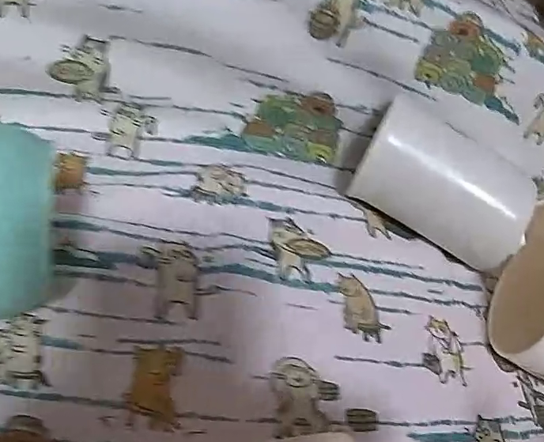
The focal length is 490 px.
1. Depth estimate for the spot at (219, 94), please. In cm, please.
32.5 cm.
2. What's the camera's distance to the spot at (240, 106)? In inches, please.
13.2 in.
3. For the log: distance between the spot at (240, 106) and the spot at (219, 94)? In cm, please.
1.8 cm.
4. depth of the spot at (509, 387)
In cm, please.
25.7 cm.
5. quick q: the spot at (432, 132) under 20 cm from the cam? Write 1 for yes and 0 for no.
0
